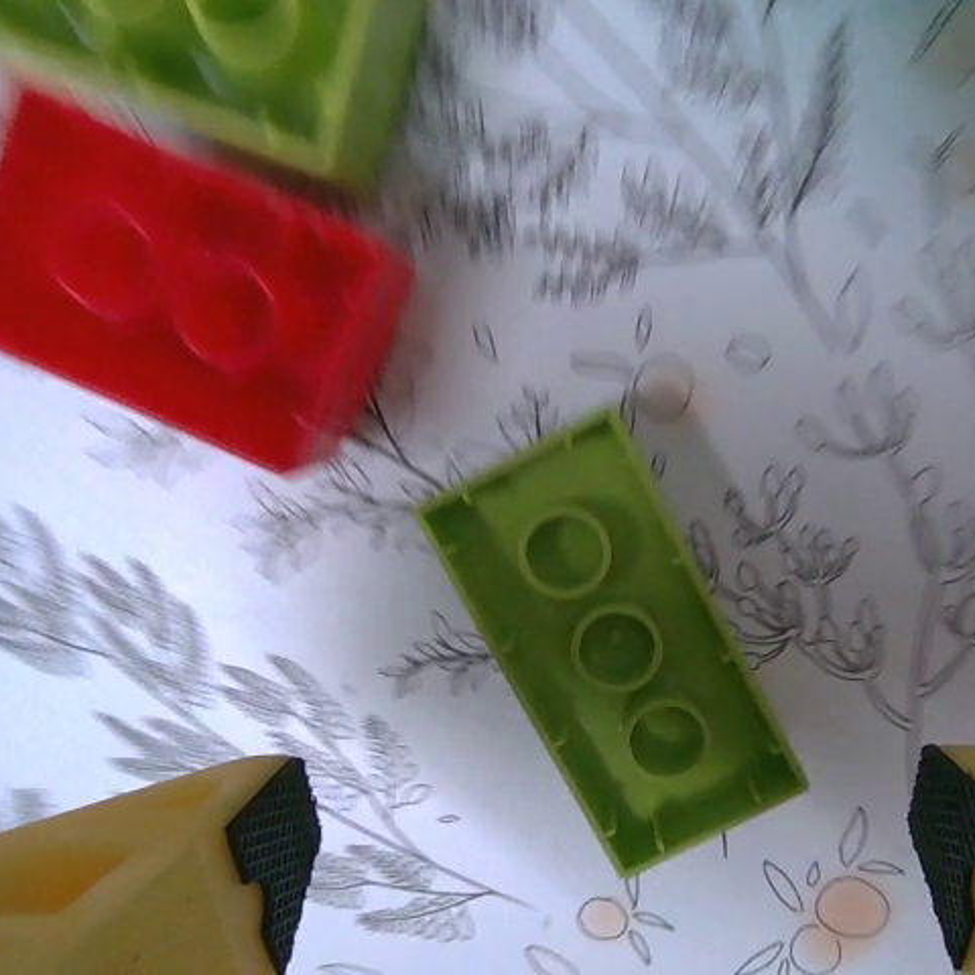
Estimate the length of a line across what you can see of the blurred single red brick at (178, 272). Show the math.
Actual size ≈ 3.1 cm
Endpoints: (121, 403), (224, 169)
Apparent size = √((224 − 121)² + (403 − 169)²) = 256 px
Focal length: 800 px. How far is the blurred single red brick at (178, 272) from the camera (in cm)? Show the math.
Depth = focal length × actual size ÷ apparent size = 800 × 3.1 ÷ 256 = 9.7 cm
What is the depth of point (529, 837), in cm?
13.1
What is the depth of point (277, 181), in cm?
11.5
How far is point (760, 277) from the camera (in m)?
0.119
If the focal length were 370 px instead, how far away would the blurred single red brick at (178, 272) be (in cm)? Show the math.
Depth = focal length × actual size ÷ apparent size = 370 × 3.1 ÷ 256 = 4.5 cm
